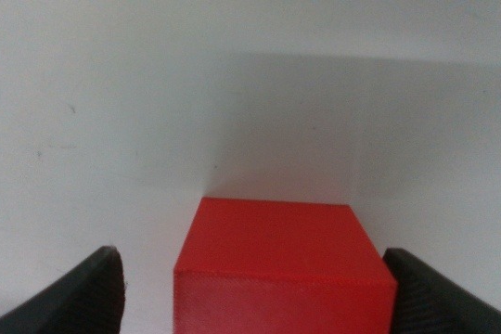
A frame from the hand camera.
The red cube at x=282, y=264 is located 1.9 cm from the end effector's fingertips.
